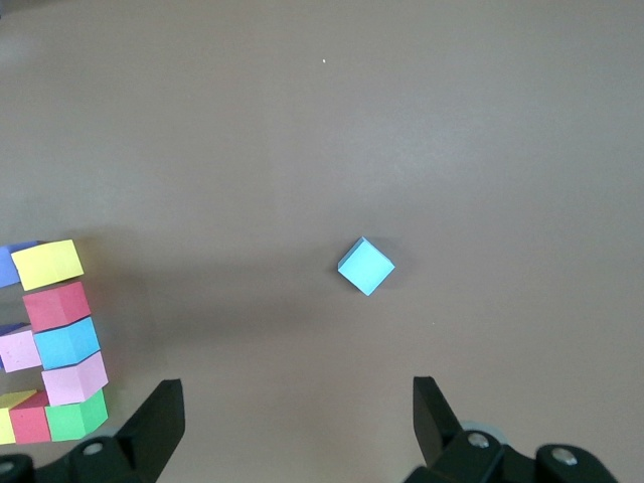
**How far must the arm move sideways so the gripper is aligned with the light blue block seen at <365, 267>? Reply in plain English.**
Best guess: 75 mm right.

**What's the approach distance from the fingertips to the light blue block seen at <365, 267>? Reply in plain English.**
408 mm along the approach axis.

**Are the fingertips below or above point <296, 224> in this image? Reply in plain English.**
The fingertips appear below point <296, 224> in the image.

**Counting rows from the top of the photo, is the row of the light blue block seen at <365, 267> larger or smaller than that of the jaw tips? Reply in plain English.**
The row number is smaller for the light blue block seen at <365, 267>.

